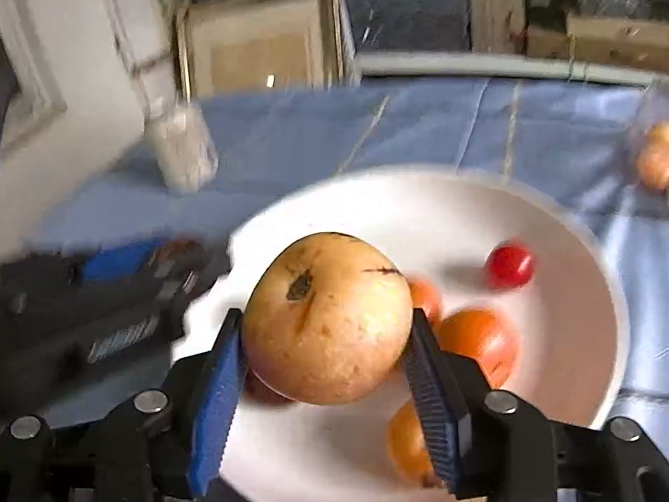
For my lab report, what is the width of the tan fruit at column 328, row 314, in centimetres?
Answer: 4.0
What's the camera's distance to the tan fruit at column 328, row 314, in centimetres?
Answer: 9.7
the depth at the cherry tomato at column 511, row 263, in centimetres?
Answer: 23.7
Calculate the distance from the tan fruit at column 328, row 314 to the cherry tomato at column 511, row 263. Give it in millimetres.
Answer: 178
